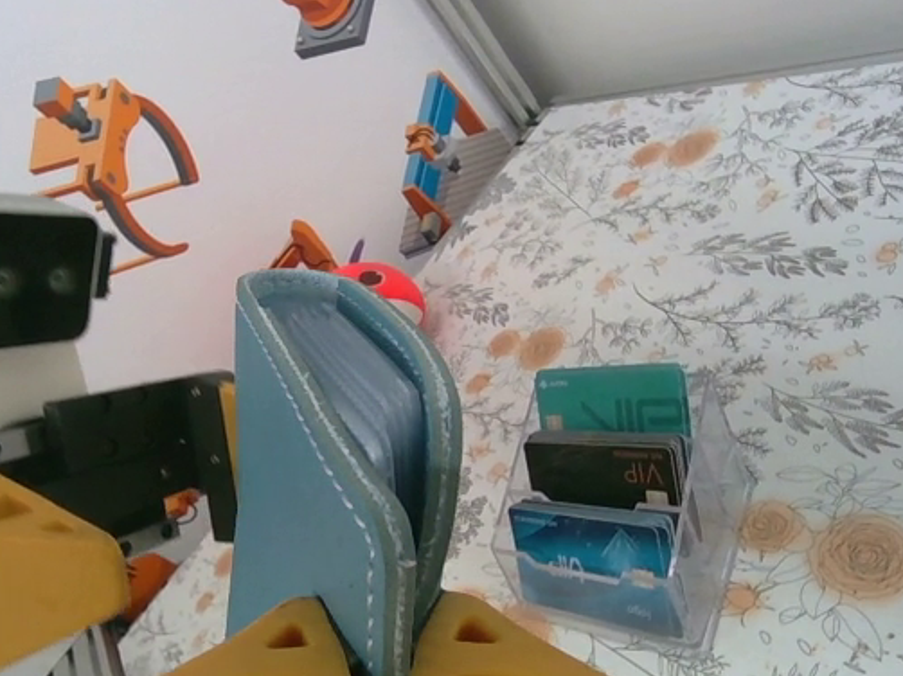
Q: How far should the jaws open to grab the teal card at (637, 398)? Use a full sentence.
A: The physical width of the teal card at (637, 398) comes out to 33 mm.
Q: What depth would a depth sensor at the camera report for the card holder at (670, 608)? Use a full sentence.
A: Relative to the camera, the card holder at (670, 608) sits at a depth of 311 mm.
